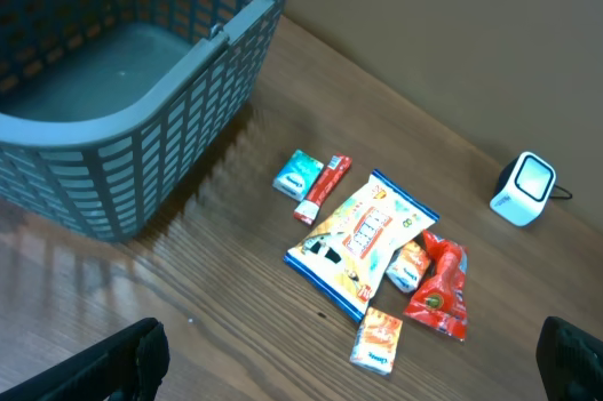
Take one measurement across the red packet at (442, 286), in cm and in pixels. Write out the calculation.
True size ≈ 13.0 cm
Edges: (433, 327), (453, 243)
Size in the image = sqrt((453 - 433)^2 + (327 - 243)^2) = 86 px
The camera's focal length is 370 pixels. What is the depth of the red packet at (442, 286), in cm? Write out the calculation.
Distance from the camera = focal length * true size / size in the image = 370 * 13.0 / 86 = 55.9 cm
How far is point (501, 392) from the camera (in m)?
0.557
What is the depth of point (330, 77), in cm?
76.0
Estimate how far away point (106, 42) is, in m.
0.565
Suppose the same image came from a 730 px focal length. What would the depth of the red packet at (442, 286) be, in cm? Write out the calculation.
Distance from the camera = focal length * true size / size in the image = 730 * 13.0 / 86 = 110.3 cm
